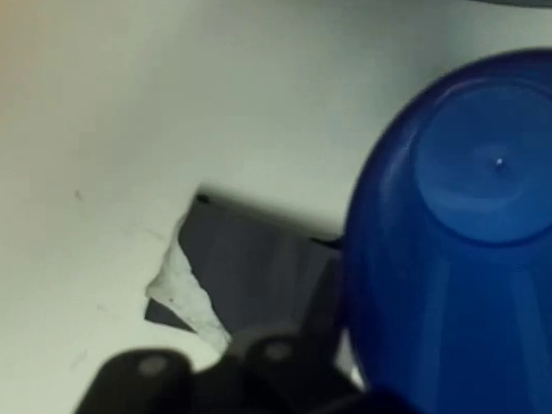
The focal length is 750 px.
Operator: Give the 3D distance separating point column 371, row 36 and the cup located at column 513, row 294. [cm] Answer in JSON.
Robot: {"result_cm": 10.1}
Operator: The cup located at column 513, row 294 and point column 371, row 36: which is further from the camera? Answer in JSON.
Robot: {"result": "point column 371, row 36"}
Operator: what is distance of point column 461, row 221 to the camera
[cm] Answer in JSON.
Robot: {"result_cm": 15.5}
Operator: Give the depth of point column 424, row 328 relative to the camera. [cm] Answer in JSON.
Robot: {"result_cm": 15.1}
